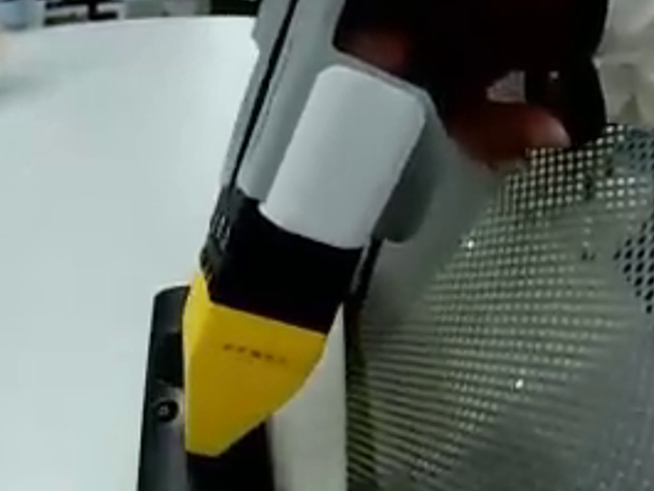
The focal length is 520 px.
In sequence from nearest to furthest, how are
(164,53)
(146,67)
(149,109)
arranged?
1. (149,109)
2. (146,67)
3. (164,53)

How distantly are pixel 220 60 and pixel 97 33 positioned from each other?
49.0 cm

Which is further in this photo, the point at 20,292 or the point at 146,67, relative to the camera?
the point at 146,67

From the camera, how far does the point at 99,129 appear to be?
1.348 ft

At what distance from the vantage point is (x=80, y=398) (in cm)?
16.1

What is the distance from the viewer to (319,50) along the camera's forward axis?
7.4cm

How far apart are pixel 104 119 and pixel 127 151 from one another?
0.10 meters

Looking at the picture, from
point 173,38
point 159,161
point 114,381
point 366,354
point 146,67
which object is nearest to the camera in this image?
point 114,381

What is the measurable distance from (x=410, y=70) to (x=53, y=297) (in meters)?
0.19

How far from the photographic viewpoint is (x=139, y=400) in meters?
0.16

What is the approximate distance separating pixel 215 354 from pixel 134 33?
1067mm

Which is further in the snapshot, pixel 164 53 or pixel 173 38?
pixel 173 38

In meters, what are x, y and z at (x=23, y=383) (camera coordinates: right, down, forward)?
(-0.109, 0.049, 0.162)

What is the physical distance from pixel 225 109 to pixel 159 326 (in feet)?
1.13

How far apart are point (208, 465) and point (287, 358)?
0.05m

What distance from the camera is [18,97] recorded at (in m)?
0.52

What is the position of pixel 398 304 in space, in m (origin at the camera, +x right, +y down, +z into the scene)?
(0.029, 0.023, 0.208)

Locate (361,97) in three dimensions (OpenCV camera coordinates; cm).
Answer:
(0.6, -2.2, 7.6)

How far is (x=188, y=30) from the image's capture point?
99.6 cm

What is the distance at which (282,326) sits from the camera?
0.312 feet

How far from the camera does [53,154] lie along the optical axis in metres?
0.36

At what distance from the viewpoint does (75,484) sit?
131 millimetres

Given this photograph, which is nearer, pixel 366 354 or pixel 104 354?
pixel 104 354
